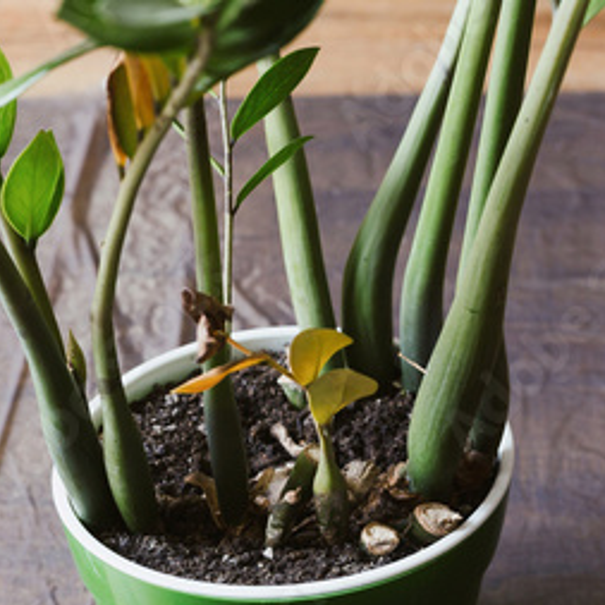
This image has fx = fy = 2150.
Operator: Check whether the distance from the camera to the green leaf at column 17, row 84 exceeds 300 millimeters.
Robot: yes
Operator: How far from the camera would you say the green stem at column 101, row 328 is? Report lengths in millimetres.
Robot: approximately 783 millimeters
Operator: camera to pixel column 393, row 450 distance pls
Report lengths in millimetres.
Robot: approximately 879 millimeters
